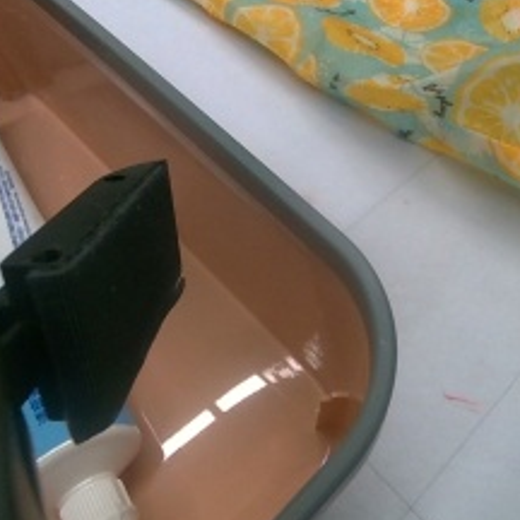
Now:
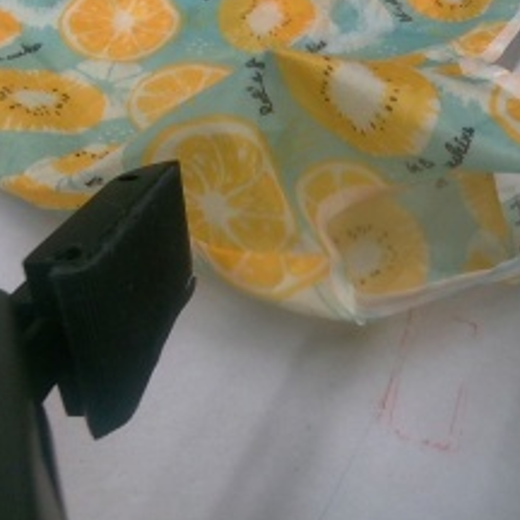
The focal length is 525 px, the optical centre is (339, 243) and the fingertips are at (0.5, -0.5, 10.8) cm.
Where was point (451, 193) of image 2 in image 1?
out of view
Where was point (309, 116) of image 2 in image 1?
out of view
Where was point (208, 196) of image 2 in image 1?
[508, 107]
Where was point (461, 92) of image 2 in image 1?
out of view
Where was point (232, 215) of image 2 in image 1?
out of view
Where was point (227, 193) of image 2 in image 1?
out of view
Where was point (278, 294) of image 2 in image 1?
out of view
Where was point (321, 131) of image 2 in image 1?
out of view
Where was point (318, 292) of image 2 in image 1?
out of view
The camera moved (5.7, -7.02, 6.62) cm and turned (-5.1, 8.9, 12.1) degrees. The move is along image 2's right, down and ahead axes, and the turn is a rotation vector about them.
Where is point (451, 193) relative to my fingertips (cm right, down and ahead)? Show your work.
Same point in image 1: out of view, so can't triangulate
Depth ≈ 16.4 cm
Right of the camera = (x − centre x) × depth ÷ focal length = (451 − 339) × 16.4 ÷ 525 = 3.5 cm
Down from the camera = (y − centre y) × depth ÷ focal length = (193 − 243) × 16.4 ÷ 525 = -1.6 cm
From the fingertips = (right, down, depth) − fingertips = (3.5, -1.6, 16.4) − (0.5, -0.5, 10.8) = (3.0, -1.1, 5.6) cm
If I closed now, would that point be between the fingertips? no
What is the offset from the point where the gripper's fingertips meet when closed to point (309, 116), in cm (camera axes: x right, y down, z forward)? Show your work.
Same point in image 1: out of view, so can't triangulate
Depth ≈ 14.2 cm
Right of the camera = (x − centre x) × depth ÷ focal length = (309 − 339) × 14.2 ÷ 525 = -0.8 cm
Down from the camera = (y − centre y) × depth ÷ focal length = (116 − 243) × 14.2 ÷ 525 = -3.4 cm
From the fingertips = (right, down, depth) − fingertips = (-0.8, -3.4, 14.2) − (0.5, -0.5, 10.8) = (-1.3, -2.9, 3.4) cm
If I closed now, would that point be between the fingertips? no
